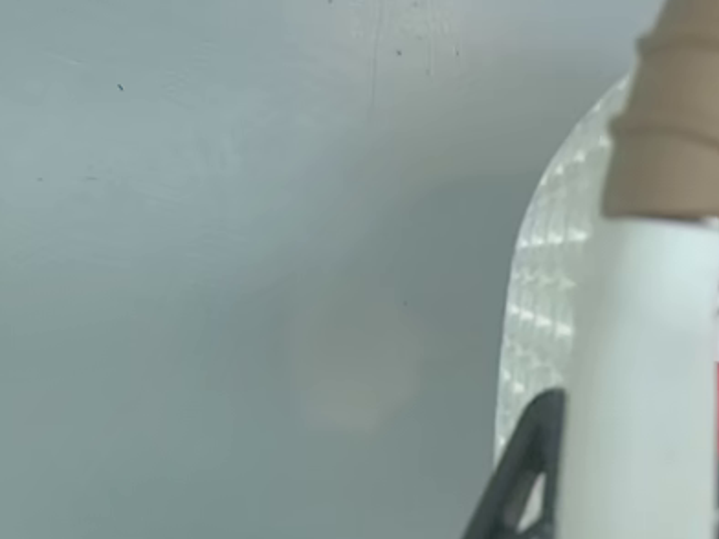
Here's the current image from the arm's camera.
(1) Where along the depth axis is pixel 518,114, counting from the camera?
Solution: Around 37.8 cm.
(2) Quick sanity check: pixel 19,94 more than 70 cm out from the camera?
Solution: No.
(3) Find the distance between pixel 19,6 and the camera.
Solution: 38.5 cm, roughly.
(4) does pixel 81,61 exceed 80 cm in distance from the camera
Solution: No.
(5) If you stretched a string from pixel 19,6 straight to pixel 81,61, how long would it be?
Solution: About 2.7 cm, straight-line.
